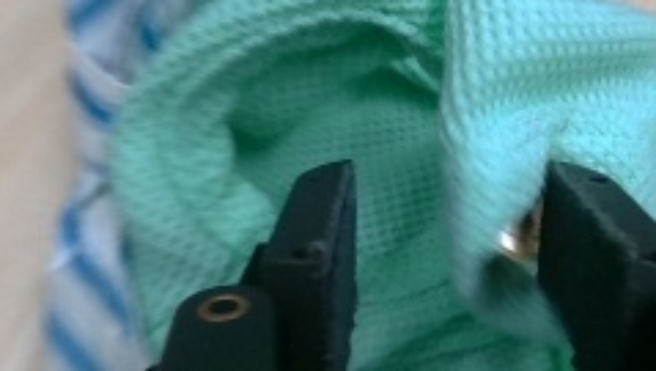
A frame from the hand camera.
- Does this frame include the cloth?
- Yes
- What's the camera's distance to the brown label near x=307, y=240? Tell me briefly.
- I don't see a brown label.
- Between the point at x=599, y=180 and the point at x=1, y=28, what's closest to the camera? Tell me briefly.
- It's the point at x=599, y=180.
